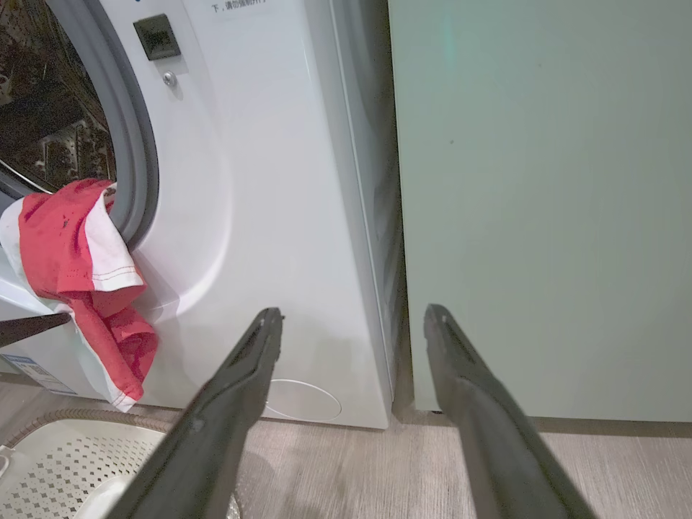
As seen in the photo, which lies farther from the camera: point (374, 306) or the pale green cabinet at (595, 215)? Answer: point (374, 306)
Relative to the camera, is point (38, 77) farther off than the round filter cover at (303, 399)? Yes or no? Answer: yes
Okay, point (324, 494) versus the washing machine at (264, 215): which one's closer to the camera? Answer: the washing machine at (264, 215)
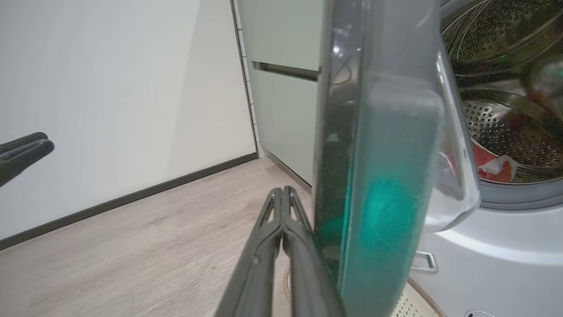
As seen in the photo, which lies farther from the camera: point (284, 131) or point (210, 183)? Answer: point (210, 183)
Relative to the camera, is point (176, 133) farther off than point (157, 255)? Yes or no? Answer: yes
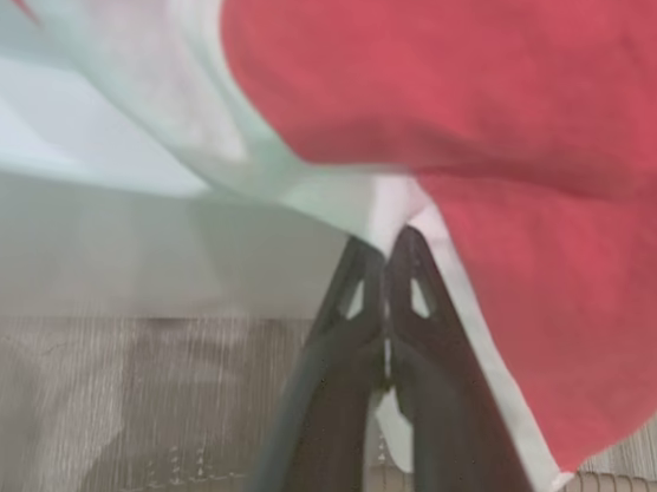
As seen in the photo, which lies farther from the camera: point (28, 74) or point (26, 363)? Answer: point (26, 363)
